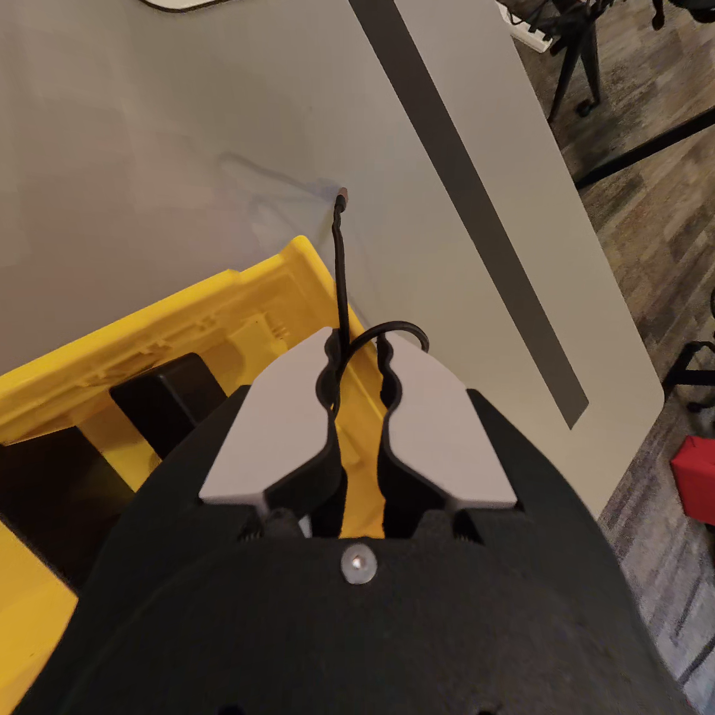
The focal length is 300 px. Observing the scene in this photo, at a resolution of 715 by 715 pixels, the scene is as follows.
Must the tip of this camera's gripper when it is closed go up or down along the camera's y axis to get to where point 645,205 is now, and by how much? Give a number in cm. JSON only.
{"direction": "up", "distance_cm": 87.8}

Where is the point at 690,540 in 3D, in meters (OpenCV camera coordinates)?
(2.084, 1.146, 1.875)

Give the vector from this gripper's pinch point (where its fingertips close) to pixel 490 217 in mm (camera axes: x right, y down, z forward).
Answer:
(137, -135, 166)

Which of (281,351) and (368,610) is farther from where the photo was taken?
(281,351)

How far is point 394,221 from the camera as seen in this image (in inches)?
10.38

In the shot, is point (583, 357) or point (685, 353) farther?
point (685, 353)

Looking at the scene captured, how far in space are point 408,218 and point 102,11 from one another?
0.237 m

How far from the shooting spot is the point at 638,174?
1731 millimetres

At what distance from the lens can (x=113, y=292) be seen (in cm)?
18.3

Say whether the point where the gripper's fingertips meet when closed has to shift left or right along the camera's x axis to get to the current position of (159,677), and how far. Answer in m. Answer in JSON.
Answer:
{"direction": "left", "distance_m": 0.026}

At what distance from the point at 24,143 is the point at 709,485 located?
9.010 feet

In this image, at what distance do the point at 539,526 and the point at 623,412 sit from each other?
462mm

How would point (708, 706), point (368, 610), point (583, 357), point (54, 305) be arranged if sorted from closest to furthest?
1. point (368, 610)
2. point (54, 305)
3. point (583, 357)
4. point (708, 706)

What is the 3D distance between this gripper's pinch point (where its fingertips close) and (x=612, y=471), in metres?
0.428

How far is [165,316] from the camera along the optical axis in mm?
110

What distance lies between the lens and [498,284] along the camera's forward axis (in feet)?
1.023

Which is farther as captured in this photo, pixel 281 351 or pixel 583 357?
pixel 583 357

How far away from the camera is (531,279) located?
33.2cm

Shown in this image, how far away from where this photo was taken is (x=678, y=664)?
1771mm

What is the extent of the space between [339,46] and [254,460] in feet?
1.086

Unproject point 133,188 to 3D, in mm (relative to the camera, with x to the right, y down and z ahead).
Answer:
(-141, -106, 188)

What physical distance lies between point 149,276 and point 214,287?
0.361 feet

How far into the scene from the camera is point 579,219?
367mm

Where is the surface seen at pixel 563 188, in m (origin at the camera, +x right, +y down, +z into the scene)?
(0.245, -0.201, 0.357)

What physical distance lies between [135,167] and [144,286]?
0.075m

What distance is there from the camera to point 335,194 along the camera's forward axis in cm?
24.3

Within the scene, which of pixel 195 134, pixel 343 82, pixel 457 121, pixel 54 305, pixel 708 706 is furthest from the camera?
pixel 708 706
